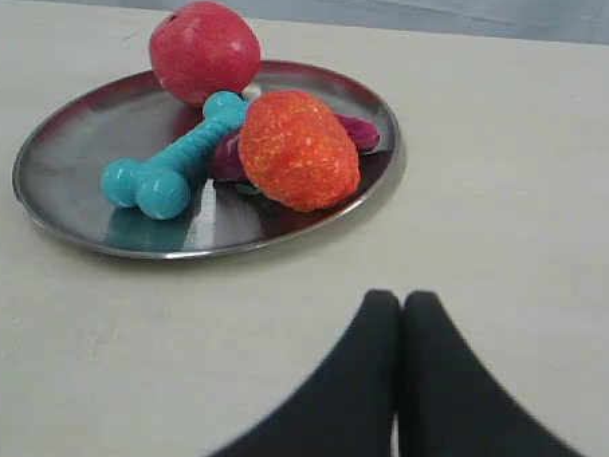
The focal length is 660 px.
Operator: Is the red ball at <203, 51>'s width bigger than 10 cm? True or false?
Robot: False.
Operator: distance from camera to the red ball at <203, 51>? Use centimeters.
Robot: 50.5
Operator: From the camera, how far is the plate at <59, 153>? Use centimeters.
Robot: 47.2
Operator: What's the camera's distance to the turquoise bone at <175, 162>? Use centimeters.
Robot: 43.6
